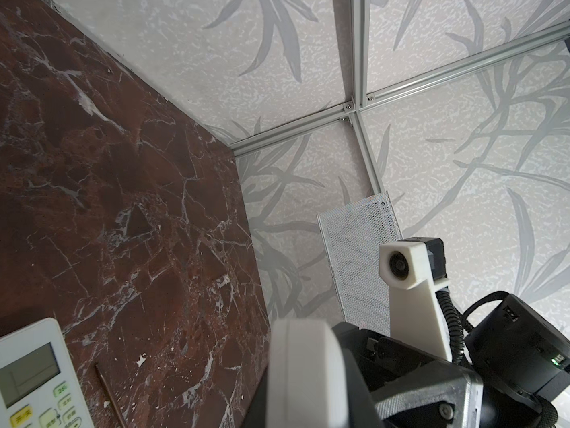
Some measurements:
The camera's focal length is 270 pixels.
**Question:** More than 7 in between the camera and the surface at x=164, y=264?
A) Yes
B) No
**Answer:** A

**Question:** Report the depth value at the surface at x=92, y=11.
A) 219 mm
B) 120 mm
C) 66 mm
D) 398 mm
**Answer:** D

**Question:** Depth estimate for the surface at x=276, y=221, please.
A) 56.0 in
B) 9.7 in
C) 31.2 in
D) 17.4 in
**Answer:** C

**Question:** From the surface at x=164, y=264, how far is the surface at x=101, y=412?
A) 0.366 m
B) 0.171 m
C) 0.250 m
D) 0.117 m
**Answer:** B

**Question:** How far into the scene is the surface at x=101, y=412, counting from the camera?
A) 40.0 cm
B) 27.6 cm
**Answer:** B

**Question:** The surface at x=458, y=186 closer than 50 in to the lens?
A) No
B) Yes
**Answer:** B

